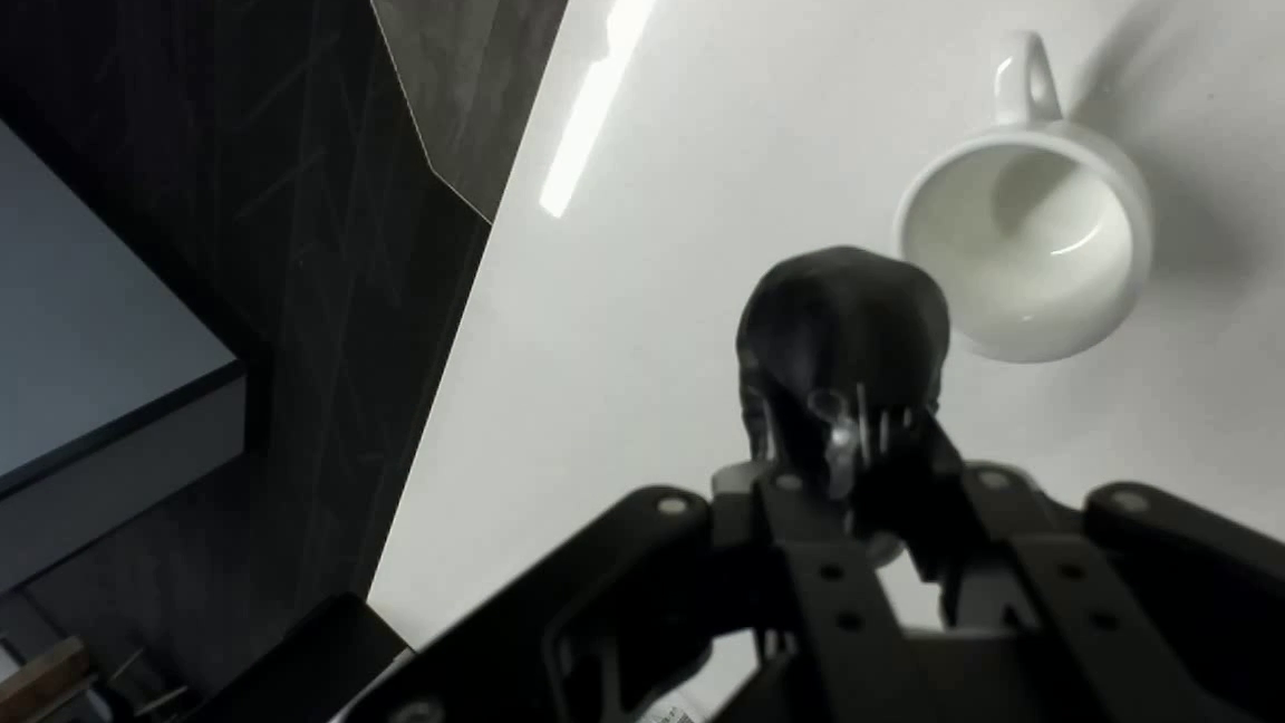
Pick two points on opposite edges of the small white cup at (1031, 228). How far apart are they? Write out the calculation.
True span: about 6.0 cm
Edge pixels: (966, 141), (1110, 334)
Span in the image = sqrt((1110 - 966)^2 + (334 - 141)^2) = 241 px
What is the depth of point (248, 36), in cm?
177.5
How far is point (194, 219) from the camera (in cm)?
232.4
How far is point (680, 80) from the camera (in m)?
0.29
